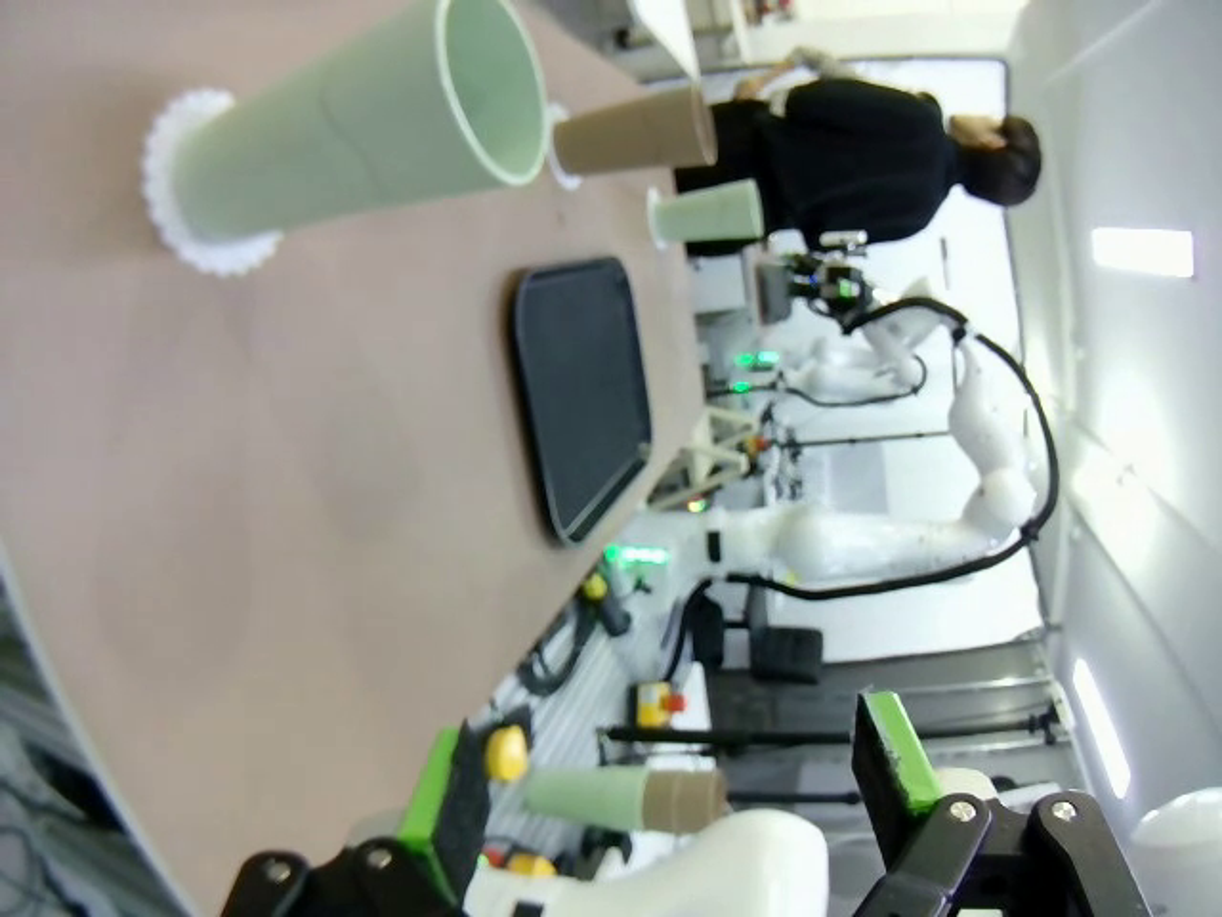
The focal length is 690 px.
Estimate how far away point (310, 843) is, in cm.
33.5
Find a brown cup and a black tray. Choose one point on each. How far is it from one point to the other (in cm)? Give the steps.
Brown cup: pixel (659, 128), depth ≈ 64.6 cm
Black tray: pixel (583, 390), depth ≈ 69.9 cm
Offset across the image ≈ 27.8 cm
Depth offset = 69.9 − 64.6 = 5.3 cm
Straight-line distance = √(offset across the image² + depth offset²) = √(27.8² + 5.3²) = 28.3 cm
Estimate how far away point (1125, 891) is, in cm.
6.4
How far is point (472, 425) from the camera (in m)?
0.526
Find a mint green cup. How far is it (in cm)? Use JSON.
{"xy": [426, 109], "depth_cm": 20.0}
